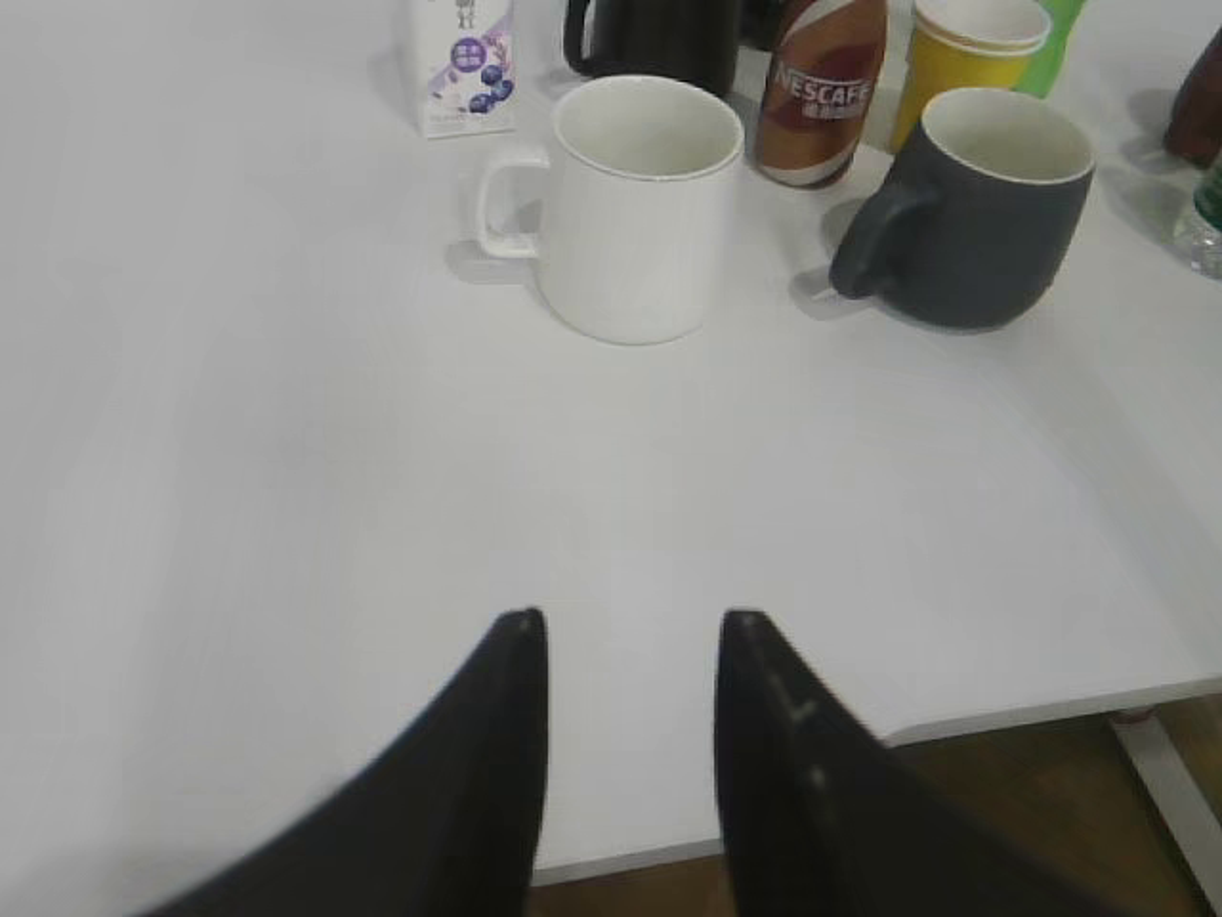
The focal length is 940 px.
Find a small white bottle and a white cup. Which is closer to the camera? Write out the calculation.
Small white bottle: pixel (1198, 230), depth ~ 50.0 cm
White cup: pixel (642, 157), depth ~ 43.9 cm
Comparison: 43.9 < 50.0
Closer to the camera: white cup
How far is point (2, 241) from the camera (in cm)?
43.9
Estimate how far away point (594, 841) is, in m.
0.280
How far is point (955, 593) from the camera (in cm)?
34.9
